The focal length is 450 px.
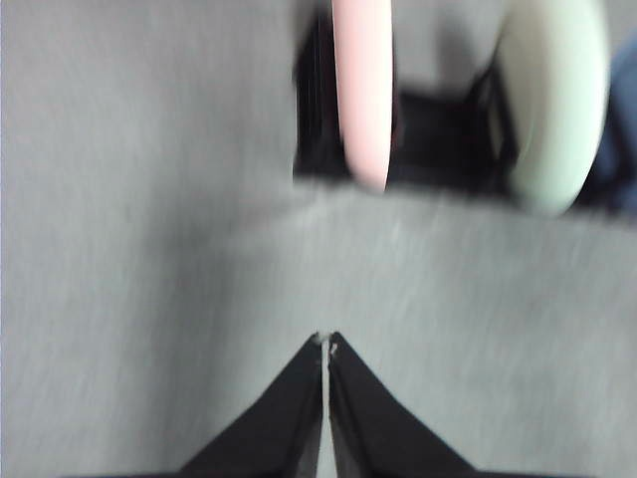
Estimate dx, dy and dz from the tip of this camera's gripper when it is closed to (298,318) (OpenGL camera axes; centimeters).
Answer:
(-2.2, -3.0, -21.8)

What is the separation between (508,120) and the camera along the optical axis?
14.95 inches

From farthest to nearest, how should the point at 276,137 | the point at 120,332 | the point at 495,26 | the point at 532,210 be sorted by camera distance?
1. the point at 495,26
2. the point at 532,210
3. the point at 276,137
4. the point at 120,332

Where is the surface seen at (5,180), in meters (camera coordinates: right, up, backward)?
(-0.217, 0.040, -0.308)

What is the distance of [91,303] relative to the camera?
300 millimetres

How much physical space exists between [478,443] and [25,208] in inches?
14.51

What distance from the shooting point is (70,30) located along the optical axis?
1.186 ft

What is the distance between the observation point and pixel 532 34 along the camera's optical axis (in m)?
0.32

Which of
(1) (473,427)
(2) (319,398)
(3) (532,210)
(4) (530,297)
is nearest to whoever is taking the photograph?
(2) (319,398)

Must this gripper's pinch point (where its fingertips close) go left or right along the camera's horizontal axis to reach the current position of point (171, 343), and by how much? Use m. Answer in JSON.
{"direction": "left", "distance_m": 0.105}

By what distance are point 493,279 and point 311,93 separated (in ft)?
0.75

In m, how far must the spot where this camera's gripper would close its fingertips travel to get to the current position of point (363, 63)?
0.18

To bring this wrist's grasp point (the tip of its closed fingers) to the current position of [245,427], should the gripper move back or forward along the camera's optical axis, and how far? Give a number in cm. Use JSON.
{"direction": "back", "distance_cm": 4.4}

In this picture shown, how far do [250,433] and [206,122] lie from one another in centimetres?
33.3

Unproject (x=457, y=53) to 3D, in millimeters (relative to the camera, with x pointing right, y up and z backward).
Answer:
(145, 207, -503)

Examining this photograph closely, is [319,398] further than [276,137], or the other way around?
[276,137]

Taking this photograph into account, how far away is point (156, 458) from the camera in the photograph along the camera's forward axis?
282 millimetres

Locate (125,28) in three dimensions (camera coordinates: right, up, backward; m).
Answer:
(-0.167, 0.176, -0.379)

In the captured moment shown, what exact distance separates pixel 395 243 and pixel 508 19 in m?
0.20

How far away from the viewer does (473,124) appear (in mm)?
441

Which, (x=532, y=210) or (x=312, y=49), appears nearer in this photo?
(x=312, y=49)

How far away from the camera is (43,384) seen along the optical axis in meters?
0.28

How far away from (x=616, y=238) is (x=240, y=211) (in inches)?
15.59

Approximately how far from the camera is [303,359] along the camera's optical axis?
0.344ft

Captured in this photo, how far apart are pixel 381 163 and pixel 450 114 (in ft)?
0.67

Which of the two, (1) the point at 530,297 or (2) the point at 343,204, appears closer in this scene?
(2) the point at 343,204

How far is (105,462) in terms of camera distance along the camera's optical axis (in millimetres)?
273
